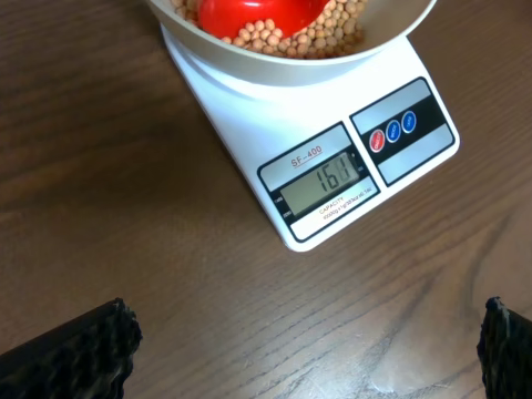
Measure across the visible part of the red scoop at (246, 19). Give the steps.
Real span: about 6.7 cm
Opposite edges: (198, 19), (315, 19)
Span in pixels = 315 - 198 = 117 px
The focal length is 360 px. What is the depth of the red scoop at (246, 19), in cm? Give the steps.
Depth = focal length * real span / span in pixels = 360 * 6.7 / 117 = 20.6 cm
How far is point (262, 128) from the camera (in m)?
0.225
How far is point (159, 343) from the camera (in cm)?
20.7
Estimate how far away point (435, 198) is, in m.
0.271
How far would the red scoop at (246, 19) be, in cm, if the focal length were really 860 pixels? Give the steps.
Depth = focal length * real span / span in pixels = 860 * 6.7 / 117 = 49.2 cm
